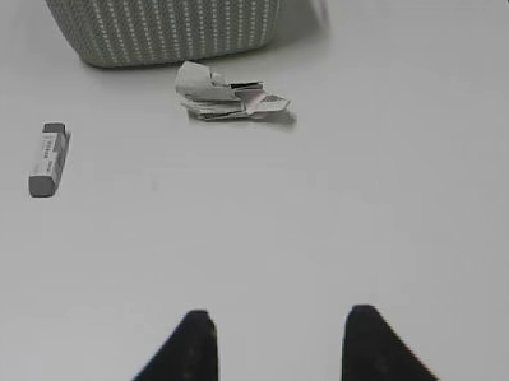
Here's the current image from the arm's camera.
Which side should the basket at column 161, row 4 be moved toward, right or left in this photo, to come in line with the gripper?
Right.
Would you say the claw sits to the left of the waste paper at column 226, row 92? Reply YES or NO.
NO.
Avoiding the basket at column 161, row 4: gripper up or down in frame?
Down.
Would a 60 cm forward shift leave the gripper's fingertips beyond the waste paper at column 226, row 92? Reply YES or NO.
YES.
Would moving the gripper ahead by 91 cm leave its fingertips short of the basket at column 161, row 4? Reply YES or NO.
NO.
